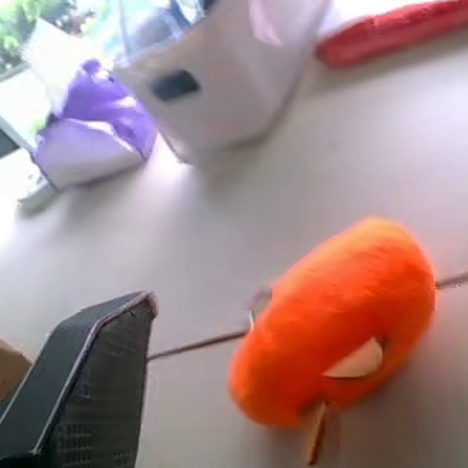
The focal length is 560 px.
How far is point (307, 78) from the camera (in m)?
0.38
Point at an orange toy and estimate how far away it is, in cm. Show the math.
Pixel: (338, 315)
Edges: (251, 421), (415, 240)
Size in the image = sqrt((415 - 251)^2 + (421 - 240)^2) = 244 px
True size ≈ 8.5 cm
Depth = focal length * true size / size in the image = 560 * 8.5 / 244 = 19.5 cm
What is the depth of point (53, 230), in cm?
46.3
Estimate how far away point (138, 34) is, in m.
0.36
